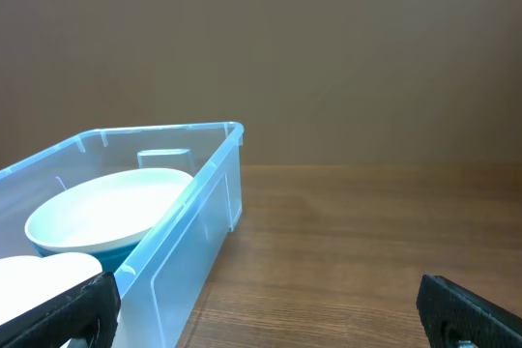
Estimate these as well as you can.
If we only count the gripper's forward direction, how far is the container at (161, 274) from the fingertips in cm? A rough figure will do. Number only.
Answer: 11
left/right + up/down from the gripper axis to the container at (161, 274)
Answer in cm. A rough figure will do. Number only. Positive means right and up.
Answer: (-9, -9)
